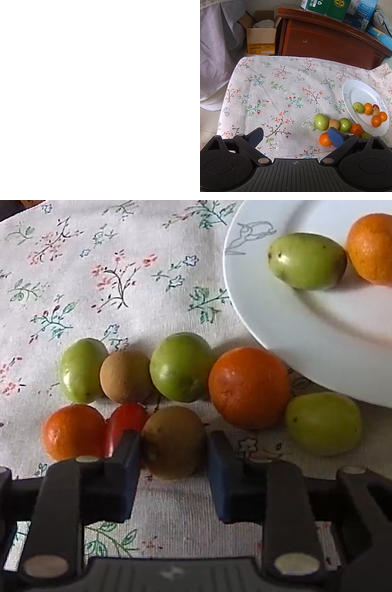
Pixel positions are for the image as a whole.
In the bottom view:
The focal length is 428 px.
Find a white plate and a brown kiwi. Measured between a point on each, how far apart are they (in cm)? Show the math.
White plate: pixel (377, 368), depth ≈ 15.3 cm
Brown kiwi: pixel (173, 443), depth ≈ 14.0 cm
Offset in the image plane ≈ 8.3 cm
Depth offset = 15.3 − 14.0 = 1.3 cm
Distance = √(offset in the image plane² + depth offset²) = √(8.3² + 1.3²) = 8.4 cm
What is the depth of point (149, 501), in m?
0.167
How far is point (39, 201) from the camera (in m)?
0.566
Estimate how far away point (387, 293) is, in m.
0.178
